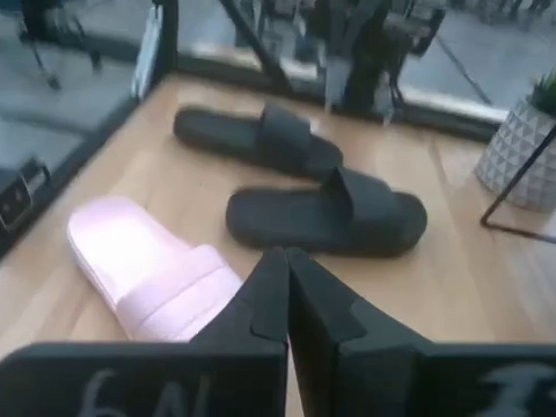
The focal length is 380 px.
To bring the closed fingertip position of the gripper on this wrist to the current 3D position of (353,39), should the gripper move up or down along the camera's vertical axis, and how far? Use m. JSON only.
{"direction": "up", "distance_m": 0.186}

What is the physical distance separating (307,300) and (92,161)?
1.452 ft

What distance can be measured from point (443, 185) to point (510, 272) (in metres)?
0.160

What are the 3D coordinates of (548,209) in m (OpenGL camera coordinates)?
(0.387, -0.001, -0.565)

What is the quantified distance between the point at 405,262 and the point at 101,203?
0.328 meters

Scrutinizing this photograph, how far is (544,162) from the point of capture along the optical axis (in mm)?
519

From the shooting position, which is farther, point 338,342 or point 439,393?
point 338,342

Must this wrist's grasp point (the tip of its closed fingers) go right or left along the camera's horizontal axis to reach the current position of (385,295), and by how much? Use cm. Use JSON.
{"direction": "right", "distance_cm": 10.4}

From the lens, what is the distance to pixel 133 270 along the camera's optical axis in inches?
12.11

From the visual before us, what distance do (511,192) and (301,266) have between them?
1.877ft

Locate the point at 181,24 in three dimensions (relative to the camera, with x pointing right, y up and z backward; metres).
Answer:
(-0.187, 0.354, -0.715)

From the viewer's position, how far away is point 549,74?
20.39 inches

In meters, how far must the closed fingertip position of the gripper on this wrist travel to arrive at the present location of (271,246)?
0.279

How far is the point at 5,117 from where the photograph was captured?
169.1cm

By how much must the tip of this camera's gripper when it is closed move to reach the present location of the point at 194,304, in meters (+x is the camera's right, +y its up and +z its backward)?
(-0.062, -0.048, -0.152)

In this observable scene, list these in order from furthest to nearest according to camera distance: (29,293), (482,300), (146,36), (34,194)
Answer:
1. (146,36)
2. (482,300)
3. (34,194)
4. (29,293)

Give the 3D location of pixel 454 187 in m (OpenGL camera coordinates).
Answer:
(0.258, 0.031, -0.571)

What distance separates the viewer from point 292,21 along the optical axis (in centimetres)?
42.7

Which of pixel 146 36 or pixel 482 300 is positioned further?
pixel 146 36

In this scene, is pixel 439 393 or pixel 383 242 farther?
pixel 383 242

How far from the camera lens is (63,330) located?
286 mm

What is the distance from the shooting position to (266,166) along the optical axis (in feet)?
1.647

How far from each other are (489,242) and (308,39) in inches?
13.05

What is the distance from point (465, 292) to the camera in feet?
1.356

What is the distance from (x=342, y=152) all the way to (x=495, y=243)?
23.7 centimetres

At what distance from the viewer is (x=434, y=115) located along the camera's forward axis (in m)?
0.707

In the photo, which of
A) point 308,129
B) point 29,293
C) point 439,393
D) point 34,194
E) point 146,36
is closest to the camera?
point 439,393
